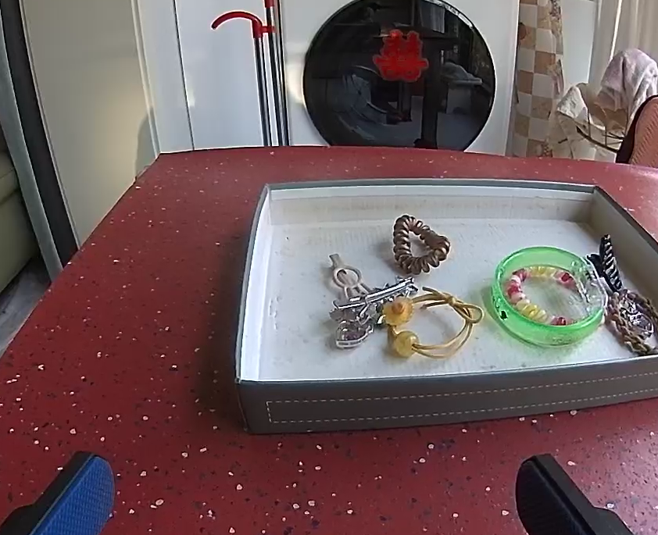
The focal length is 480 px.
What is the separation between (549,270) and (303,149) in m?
0.324

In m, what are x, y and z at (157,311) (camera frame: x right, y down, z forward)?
(-0.114, 0.028, 0.305)

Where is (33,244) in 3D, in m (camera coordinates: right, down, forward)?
(-0.786, -0.078, 1.117)

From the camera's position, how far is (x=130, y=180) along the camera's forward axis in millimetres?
997

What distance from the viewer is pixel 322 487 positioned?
0.195 m

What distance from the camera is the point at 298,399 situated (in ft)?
0.672

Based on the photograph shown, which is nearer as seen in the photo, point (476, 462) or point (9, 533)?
point (9, 533)

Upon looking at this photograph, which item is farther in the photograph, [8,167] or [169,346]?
[8,167]

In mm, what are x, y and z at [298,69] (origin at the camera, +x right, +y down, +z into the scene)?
(-74, -503, 1151)

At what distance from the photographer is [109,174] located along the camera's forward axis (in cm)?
98.6

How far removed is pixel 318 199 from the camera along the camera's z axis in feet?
1.237

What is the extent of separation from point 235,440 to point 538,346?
17.6 cm

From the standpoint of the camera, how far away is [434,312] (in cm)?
28.7

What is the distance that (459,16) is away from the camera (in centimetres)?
106.1

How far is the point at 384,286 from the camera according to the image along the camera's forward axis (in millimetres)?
306

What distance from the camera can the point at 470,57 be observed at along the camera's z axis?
1120mm

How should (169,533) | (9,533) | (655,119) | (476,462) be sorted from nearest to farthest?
(9,533)
(169,533)
(476,462)
(655,119)

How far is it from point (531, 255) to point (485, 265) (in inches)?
1.50

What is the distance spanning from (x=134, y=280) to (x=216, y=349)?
10.7 centimetres

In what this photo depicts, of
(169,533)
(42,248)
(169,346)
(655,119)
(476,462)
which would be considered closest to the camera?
(169,533)

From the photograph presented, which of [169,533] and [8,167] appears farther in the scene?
[8,167]

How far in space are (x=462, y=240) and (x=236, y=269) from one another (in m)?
0.170

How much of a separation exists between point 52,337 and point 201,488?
6.52 inches
